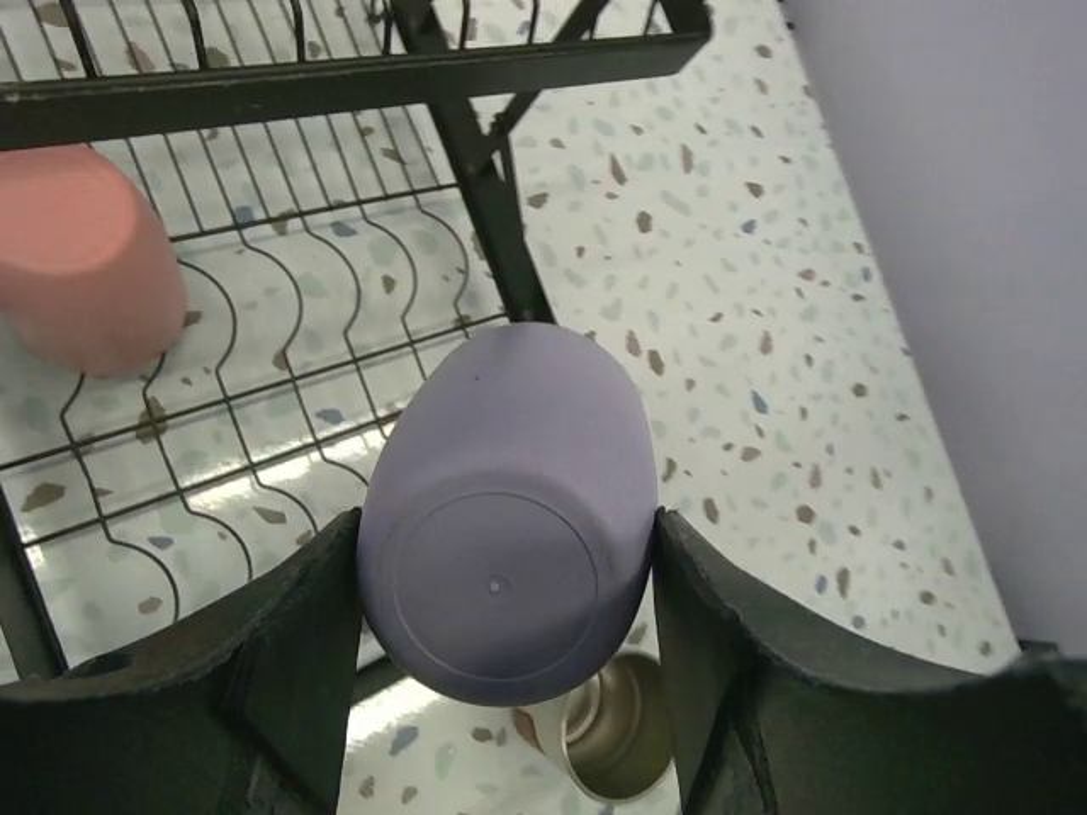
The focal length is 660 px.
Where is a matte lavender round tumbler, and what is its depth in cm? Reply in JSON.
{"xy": [512, 501], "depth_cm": 11.2}
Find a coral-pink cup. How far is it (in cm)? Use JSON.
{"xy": [92, 287], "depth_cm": 24.1}
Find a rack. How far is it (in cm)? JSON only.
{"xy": [345, 228], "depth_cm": 40.9}
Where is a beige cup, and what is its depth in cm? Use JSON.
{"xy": [605, 734], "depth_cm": 40.9}
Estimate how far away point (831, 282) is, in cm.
60.4
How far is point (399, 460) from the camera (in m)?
0.12
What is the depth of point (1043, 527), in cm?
62.6
